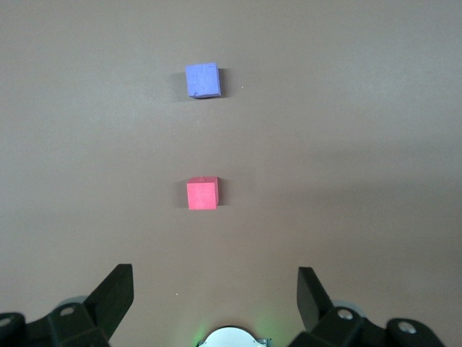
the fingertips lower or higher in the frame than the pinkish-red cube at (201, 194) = lower
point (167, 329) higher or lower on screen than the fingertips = lower
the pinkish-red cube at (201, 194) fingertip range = 0.440 m
